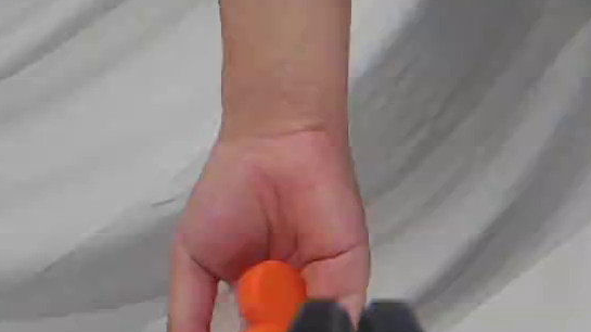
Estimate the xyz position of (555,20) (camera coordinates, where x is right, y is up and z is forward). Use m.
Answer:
(0.325, 0.182, 1.212)

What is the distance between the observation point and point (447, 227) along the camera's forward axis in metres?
1.33

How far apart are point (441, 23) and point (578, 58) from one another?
0.20 meters

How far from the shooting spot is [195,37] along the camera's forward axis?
1.26m

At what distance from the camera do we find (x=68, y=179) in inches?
51.74

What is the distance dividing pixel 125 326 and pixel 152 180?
0.25 m

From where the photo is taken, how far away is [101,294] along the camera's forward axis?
1368 millimetres

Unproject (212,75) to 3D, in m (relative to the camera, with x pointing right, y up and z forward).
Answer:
(-0.105, 0.114, 1.250)

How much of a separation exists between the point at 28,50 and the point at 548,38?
66.0 cm

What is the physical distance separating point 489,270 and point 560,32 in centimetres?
35.0

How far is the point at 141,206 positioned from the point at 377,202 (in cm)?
30.4

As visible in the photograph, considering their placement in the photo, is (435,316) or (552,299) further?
(435,316)

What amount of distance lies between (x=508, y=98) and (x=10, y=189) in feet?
2.19

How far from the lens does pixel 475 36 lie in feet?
3.90

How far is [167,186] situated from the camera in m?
1.27

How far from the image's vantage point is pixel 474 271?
135.7 cm

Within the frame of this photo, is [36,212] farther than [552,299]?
Yes

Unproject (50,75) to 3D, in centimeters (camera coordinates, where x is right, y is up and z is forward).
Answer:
(-31.9, 11.9, 131.3)

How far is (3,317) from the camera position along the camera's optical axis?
55.53 inches

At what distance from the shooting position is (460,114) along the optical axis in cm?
124.6
